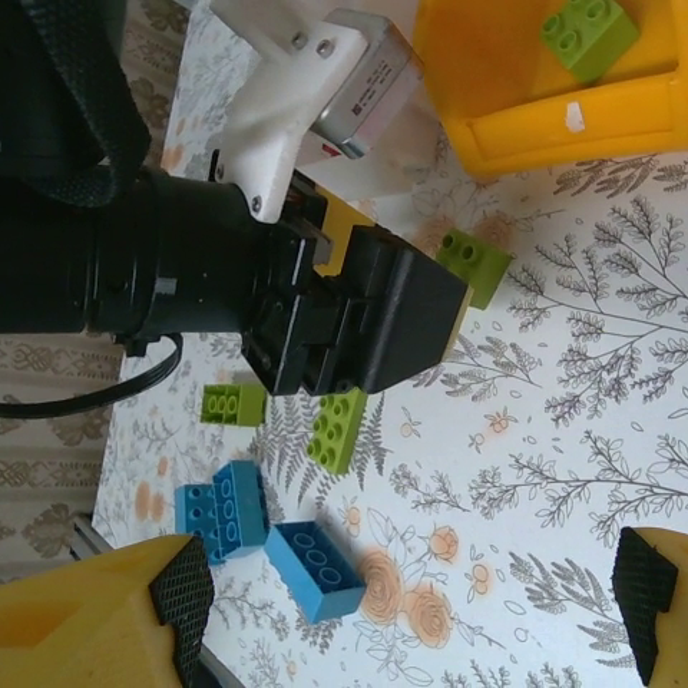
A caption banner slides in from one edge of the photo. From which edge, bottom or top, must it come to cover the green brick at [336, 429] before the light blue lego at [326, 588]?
top
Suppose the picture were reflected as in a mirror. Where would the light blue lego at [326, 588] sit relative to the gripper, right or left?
right
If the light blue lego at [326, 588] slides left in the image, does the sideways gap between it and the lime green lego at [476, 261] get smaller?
no
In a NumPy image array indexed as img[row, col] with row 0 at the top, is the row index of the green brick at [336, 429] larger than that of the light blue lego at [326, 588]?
no
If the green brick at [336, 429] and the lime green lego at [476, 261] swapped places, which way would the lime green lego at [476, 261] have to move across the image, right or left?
left
